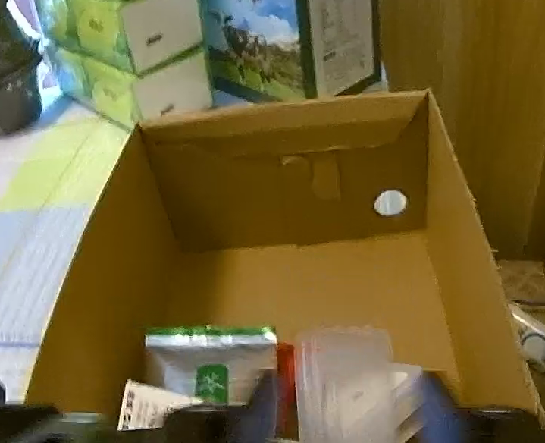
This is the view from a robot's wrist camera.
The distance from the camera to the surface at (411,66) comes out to 29.3 inches.
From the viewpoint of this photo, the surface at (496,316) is 9.4 inches away.
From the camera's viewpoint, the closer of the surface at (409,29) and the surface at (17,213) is the surface at (17,213).
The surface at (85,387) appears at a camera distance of 11.2 inches.
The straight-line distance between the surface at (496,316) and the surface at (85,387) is 8.3 inches.
